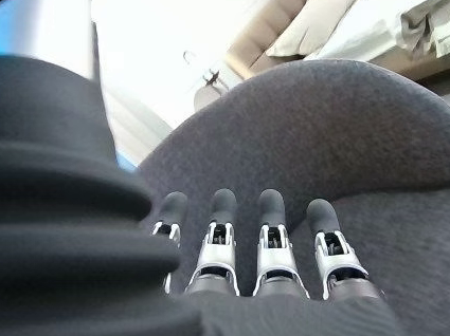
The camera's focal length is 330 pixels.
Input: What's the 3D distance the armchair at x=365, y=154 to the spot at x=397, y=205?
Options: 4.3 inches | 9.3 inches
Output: 4.3 inches
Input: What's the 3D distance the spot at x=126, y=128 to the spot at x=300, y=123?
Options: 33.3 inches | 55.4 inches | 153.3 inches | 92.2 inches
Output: 55.4 inches
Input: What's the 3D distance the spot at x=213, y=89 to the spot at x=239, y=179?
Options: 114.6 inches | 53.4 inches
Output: 53.4 inches
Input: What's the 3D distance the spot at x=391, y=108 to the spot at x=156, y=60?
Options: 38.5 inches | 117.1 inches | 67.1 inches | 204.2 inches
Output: 67.1 inches
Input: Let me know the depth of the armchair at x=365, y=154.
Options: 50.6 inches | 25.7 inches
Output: 25.7 inches
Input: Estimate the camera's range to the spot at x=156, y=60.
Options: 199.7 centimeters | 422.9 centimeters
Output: 199.7 centimeters
